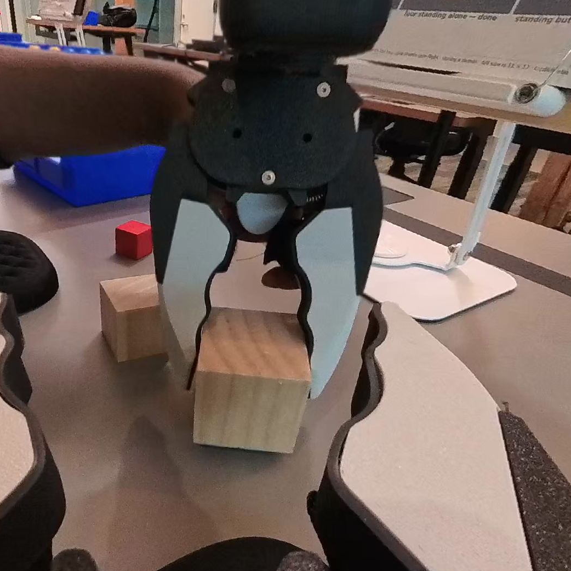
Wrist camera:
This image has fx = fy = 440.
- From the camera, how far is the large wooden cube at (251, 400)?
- about 19.7 cm
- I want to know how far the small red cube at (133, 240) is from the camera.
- about 37.4 cm
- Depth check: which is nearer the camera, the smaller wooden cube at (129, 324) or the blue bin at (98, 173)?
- the smaller wooden cube
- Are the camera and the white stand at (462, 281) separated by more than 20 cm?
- yes
